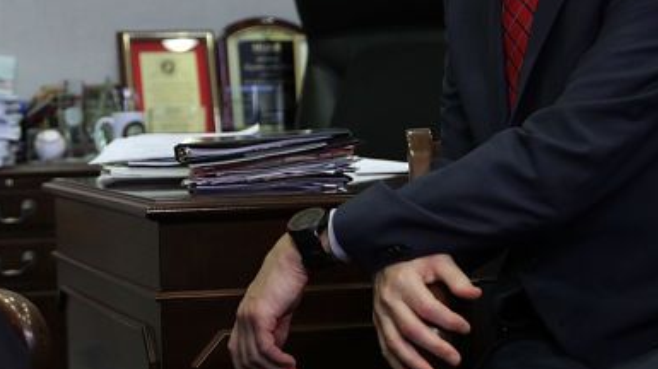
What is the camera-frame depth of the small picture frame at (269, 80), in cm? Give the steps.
Edges: (266, 16), (266, 130)
Actual size across the view: about 34.2 cm
Size in pixels = 130 - 16 = 114 px
Focal length: about 1570 px
Depth = focal length * actual size / size in pixels = 1570 * 34.2 / 114 = 471.0 cm
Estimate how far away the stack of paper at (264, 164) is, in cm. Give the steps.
Edges: (176, 160), (355, 157)
Actual size across the view: about 26.5 cm
Size in pixels = sqrt((355 - 176)^2 + (160 - 157)^2) = 179 px
Depth = focal length * actual size / size in pixels = 1570 * 26.5 / 179 = 232.4 cm
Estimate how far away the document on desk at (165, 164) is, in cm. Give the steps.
Edges: (102, 147), (261, 134)
Actual size across the view: about 26.0 cm
Size in pixels = sqrt((261 - 102)^2 + (147 - 134)^2) = 160 px
Depth = focal length * actual size / size in pixels = 1570 * 26.0 / 160 = 255.1 cm
